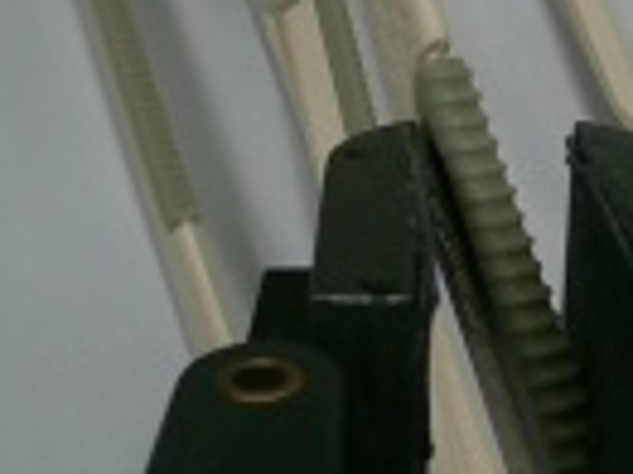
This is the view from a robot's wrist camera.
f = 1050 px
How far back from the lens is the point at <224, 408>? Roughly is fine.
around 7 centimeters
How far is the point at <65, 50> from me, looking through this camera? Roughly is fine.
around 20 centimeters
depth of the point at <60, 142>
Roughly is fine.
around 19 centimeters
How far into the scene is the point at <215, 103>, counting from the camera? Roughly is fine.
around 20 centimeters
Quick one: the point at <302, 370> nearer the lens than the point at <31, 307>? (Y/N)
Y
